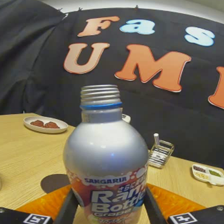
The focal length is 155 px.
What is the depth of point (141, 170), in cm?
10.3
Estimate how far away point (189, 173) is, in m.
0.504
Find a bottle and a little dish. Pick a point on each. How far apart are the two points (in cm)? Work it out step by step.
Bottle: pixel (106, 164), depth ≈ 9.1 cm
Little dish: pixel (208, 174), depth ≈ 48.9 cm
Offset across the image ≈ 43.5 cm
Depth offset = 48.9 - 9.1 = 39.8 cm
Total distance = √(offset across the image² + depth offset²) = √(43.5² + 39.8²) = 59.0 cm
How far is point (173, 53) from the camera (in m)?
0.661
